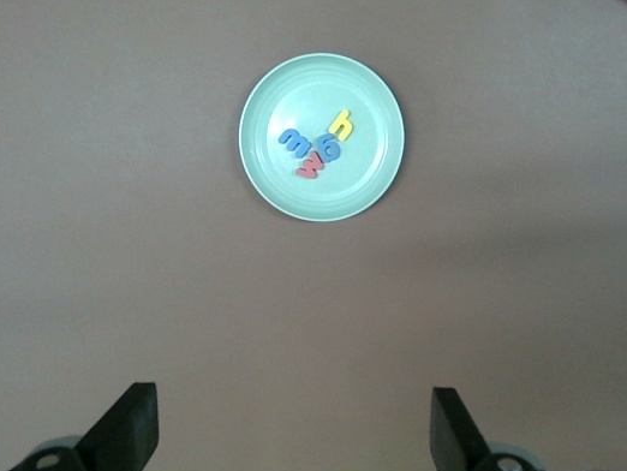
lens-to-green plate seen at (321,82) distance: 22.2 in
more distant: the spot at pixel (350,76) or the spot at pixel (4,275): the spot at pixel (4,275)
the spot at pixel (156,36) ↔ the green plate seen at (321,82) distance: 8.2 in
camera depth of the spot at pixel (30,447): 27.3 in
